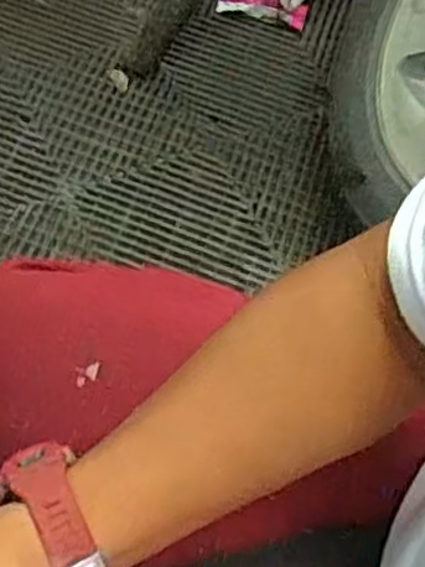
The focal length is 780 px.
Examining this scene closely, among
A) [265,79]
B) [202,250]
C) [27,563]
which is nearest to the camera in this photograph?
[27,563]

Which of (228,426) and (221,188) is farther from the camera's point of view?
(221,188)

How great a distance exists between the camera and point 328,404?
0.403 m

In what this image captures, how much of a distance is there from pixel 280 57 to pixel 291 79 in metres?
0.041

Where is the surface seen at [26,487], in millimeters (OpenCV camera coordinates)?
(-88, 96, 377)

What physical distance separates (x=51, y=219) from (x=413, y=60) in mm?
449

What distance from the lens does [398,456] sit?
0.507 m

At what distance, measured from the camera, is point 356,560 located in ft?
1.579

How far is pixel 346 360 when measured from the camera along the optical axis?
0.401m

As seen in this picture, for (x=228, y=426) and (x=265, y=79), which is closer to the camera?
(x=228, y=426)

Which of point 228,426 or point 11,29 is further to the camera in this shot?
point 11,29

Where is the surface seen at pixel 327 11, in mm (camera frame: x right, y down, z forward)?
(163, -382, 1079)

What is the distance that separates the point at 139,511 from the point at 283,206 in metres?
0.649

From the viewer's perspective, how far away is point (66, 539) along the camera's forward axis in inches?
14.37

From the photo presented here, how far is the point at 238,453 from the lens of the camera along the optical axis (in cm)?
39.1

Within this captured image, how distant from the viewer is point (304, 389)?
397 millimetres

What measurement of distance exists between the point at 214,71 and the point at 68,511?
78.0 cm

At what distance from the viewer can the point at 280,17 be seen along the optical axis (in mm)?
1075

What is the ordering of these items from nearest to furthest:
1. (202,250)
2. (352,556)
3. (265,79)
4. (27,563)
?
(27,563)
(352,556)
(202,250)
(265,79)

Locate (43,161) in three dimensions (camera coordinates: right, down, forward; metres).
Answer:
(-0.211, -0.153, 0.954)

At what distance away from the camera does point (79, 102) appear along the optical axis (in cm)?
99.0

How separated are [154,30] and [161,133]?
16.3 centimetres

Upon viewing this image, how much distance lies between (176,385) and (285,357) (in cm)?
5.9
